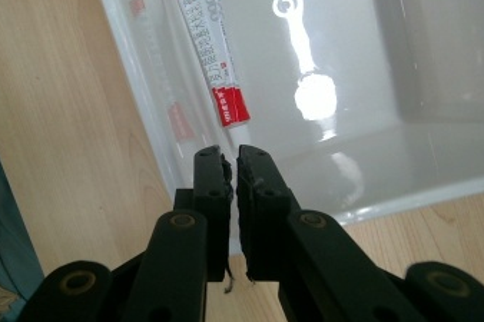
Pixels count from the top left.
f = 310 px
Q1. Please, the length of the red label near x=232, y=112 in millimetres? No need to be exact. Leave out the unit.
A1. 27

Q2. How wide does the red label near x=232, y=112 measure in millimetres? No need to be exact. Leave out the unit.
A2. 18

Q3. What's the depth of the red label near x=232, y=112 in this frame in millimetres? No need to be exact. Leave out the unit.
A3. 230

